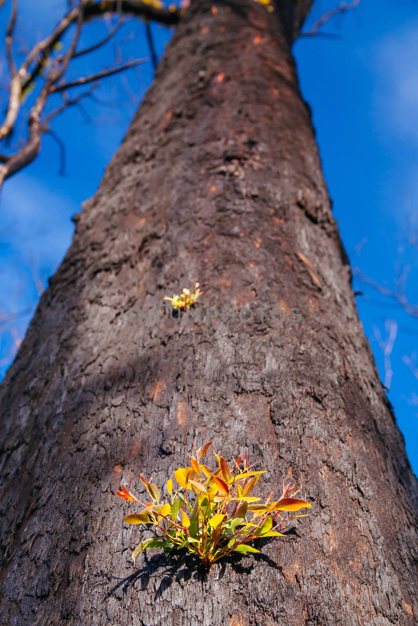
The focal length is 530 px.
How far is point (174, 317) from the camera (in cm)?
94.5
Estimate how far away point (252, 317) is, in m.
0.91
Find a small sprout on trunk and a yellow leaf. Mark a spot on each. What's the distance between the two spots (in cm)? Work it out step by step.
Small sprout on trunk: pixel (212, 509), depth ~ 65.7 cm
Yellow leaf: pixel (289, 504), depth ~ 65.0 cm
Gap in the image plane ~ 9.5 cm
Depth gap = 65.7 - 65.0 = 0.7 cm
Total distance = sqrt(gap in the image plane**2 + depth gap**2) = sqrt(9.5**2 + 0.7**2) = 9.5 cm
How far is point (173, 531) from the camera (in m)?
0.66
